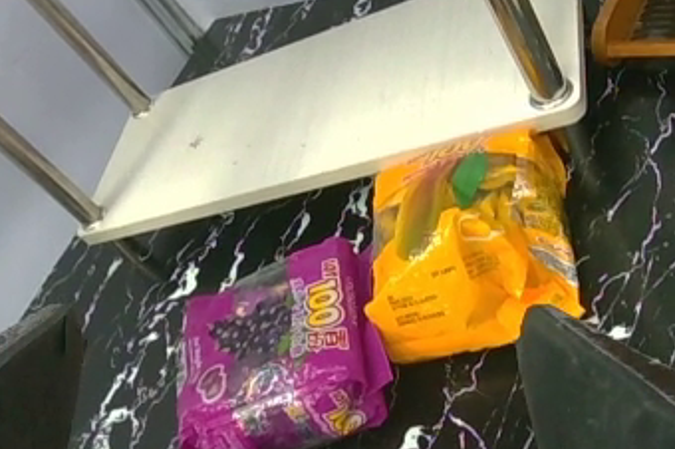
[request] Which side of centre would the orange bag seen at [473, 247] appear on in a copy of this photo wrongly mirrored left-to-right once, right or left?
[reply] left
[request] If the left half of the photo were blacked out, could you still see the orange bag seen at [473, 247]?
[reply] yes
